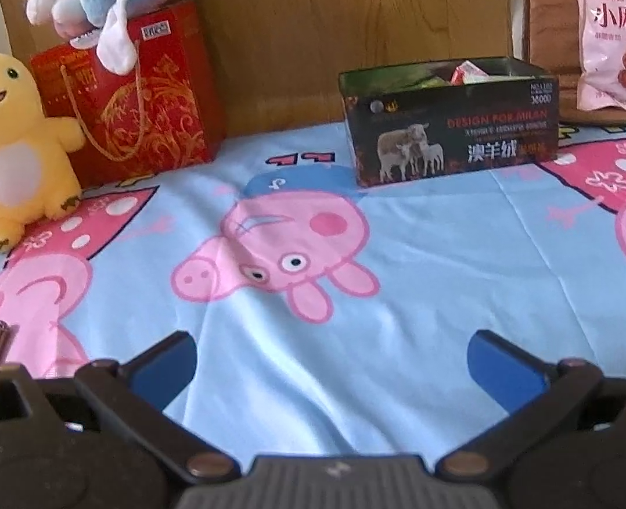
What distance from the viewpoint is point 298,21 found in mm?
492

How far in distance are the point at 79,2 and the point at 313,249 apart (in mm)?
382

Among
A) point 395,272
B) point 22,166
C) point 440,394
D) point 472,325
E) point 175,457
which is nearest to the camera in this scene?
point 175,457

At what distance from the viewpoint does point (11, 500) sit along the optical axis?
1.75 inches

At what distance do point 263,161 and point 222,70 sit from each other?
0.561 feet

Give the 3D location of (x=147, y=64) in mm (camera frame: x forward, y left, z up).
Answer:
(422, 186, 207)

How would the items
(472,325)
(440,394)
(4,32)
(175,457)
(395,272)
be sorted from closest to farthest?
(175,457)
(440,394)
(472,325)
(395,272)
(4,32)

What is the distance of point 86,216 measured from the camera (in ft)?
1.417

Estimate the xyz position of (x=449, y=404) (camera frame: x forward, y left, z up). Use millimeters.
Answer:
(197, -66, -74)

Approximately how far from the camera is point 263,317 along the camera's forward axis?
0.858ft

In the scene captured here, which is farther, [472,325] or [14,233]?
[14,233]

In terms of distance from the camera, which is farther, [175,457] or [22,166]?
[22,166]

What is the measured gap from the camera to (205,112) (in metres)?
0.484

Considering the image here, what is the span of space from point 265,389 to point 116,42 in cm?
36.3

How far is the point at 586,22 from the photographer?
15.56 inches

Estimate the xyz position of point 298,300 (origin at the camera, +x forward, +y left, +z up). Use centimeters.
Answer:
(27.6, 1.0, -2.9)

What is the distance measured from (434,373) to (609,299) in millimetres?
123

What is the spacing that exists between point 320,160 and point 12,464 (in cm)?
41.2

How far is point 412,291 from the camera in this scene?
0.263m

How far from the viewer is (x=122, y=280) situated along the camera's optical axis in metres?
0.325

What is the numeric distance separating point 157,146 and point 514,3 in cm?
49.5

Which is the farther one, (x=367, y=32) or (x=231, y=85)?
(x=231, y=85)

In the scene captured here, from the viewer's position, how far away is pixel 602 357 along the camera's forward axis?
19.2cm
